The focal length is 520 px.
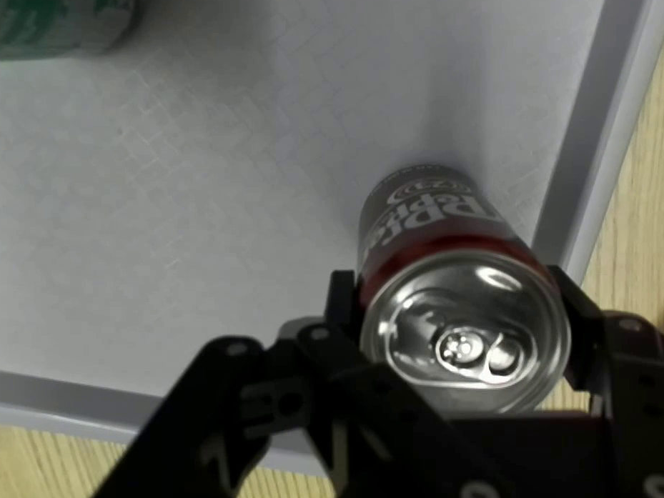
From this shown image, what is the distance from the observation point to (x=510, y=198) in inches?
8.76

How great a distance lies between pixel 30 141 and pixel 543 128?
0.221m

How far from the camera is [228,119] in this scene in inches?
8.75

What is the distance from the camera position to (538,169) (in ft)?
0.714

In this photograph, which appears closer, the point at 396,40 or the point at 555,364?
the point at 555,364

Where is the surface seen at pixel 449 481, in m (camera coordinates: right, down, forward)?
(0.016, 0.031, 0.071)

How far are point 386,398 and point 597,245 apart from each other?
0.180m

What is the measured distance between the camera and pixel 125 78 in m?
0.220

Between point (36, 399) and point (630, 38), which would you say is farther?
point (36, 399)

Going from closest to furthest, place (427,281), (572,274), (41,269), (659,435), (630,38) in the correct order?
(659,435)
(427,281)
(630,38)
(572,274)
(41,269)

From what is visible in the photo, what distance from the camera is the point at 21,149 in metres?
0.235

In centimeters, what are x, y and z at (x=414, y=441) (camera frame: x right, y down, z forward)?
(1.2, 2.9, 7.9)

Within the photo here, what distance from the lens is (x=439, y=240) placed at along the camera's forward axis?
0.136 meters

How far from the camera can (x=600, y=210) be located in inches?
8.13

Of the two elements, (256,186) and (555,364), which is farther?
(256,186)

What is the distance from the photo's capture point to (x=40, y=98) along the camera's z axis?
226 mm

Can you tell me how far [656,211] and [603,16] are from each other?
0.282 ft

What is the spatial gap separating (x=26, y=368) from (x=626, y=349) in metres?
0.278

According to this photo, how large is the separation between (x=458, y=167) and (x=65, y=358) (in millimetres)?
216

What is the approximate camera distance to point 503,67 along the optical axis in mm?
205

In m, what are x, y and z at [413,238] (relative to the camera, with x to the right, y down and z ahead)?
(0.022, -0.003, 0.143)

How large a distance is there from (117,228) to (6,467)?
16.9 centimetres

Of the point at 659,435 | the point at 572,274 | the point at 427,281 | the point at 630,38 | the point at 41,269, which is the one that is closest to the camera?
the point at 659,435
